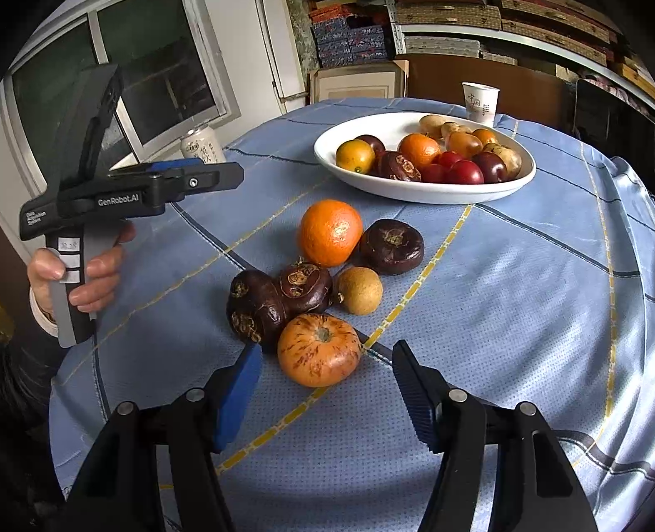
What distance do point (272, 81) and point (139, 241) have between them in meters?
1.456

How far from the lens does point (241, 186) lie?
12.97 inches

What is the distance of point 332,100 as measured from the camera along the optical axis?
0.646 m

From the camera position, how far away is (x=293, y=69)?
4.196 ft

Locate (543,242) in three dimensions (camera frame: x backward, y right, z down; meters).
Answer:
(-0.161, 0.185, -0.023)

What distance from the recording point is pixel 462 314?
14.0 centimetres

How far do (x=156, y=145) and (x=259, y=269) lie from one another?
52.54 inches

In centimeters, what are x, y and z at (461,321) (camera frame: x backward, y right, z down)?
(-13.7, 8.1, 3.2)

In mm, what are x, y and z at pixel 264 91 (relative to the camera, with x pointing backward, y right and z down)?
(-1252, -378, -1058)

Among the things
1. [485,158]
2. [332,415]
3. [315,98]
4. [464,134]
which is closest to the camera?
[332,415]

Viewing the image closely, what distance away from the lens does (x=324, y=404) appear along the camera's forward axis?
0.119 m

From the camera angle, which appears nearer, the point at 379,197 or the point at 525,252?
the point at 525,252

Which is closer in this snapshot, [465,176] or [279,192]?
[465,176]

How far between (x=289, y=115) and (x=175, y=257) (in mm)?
510

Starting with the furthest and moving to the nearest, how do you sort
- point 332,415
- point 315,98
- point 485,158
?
1. point 315,98
2. point 485,158
3. point 332,415

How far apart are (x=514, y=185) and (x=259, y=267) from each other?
224mm

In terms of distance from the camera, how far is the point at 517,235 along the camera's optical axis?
6.78 inches

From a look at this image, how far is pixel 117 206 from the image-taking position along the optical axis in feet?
0.328

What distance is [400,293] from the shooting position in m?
0.159

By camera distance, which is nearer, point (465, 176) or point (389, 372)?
point (389, 372)

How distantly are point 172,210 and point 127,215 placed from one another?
27.7cm

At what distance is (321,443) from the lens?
0.341 ft

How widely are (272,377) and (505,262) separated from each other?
17.9cm
